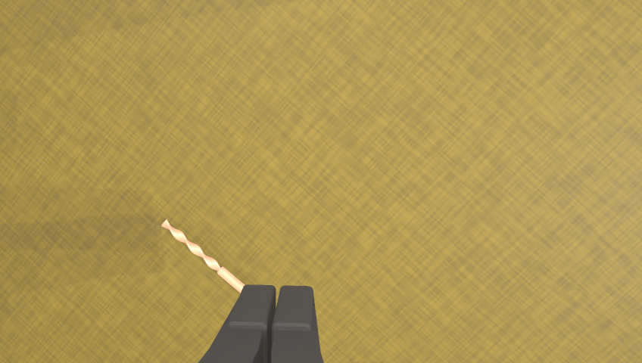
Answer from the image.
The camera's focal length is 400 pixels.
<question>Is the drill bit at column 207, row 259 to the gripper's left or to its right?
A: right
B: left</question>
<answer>B</answer>
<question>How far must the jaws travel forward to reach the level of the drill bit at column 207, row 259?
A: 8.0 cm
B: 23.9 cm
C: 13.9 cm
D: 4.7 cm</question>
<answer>A</answer>
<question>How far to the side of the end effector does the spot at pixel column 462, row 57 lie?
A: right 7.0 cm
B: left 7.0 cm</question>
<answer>A</answer>
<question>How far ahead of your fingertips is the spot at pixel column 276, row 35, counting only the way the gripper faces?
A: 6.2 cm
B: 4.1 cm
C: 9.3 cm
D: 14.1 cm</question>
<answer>C</answer>
